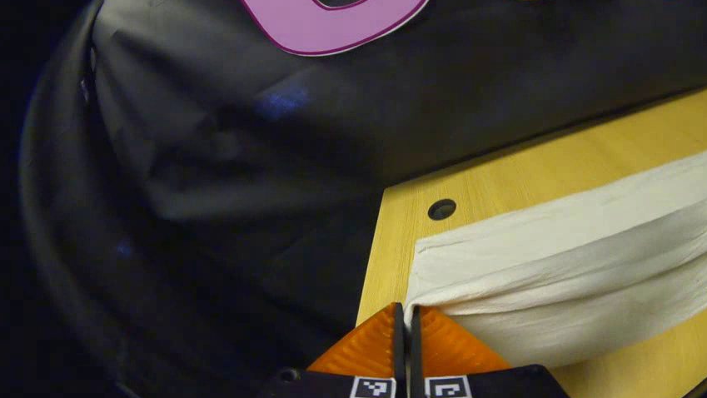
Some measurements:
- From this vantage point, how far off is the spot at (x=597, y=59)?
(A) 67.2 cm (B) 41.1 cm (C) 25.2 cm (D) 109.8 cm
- (C)
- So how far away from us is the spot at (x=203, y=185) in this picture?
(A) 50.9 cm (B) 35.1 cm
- (A)
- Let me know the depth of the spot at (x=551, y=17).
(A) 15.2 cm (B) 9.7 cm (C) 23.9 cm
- (C)
